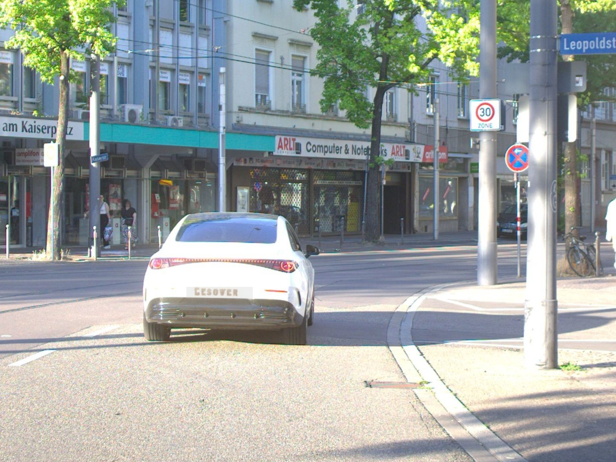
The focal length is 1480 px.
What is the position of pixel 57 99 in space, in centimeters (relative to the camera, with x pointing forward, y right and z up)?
(4701, -799, 419)

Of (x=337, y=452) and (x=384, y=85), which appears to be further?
(x=384, y=85)

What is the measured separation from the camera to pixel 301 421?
35.4 ft

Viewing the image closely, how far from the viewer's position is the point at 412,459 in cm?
923

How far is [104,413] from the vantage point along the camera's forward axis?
11.0 metres

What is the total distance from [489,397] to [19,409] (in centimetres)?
401

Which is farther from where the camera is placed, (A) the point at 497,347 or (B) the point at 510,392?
(A) the point at 497,347

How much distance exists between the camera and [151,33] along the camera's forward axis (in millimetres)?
50872

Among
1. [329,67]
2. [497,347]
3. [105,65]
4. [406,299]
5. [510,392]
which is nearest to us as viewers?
[510,392]

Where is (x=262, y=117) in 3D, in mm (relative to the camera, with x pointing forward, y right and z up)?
(56333, -1742, 4294)

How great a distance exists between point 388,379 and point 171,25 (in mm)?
39688

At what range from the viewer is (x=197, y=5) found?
56.0 m

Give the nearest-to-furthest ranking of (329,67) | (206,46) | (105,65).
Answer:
1. (105,65)
2. (206,46)
3. (329,67)

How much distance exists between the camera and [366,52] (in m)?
55.0

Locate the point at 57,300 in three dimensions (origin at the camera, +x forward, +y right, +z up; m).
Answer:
(23.20, -3.94, -1.08)

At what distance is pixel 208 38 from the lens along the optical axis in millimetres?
54041

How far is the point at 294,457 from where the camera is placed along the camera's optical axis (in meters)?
9.19

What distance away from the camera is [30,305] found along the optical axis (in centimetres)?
2182

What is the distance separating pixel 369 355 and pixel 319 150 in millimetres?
40597

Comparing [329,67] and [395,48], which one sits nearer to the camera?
[395,48]

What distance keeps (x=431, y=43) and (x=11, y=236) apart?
2010 cm

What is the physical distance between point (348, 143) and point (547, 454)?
4876 cm

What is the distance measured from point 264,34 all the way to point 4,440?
47476mm
